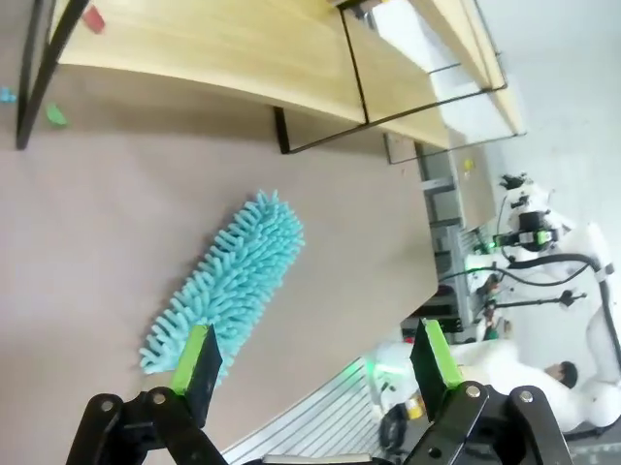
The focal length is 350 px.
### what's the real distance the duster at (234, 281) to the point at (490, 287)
229.4 cm

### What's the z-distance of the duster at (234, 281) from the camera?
42.5 cm

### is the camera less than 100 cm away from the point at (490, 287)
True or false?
False

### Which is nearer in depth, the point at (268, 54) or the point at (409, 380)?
The point at (268, 54)

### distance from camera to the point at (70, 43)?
16.5 cm

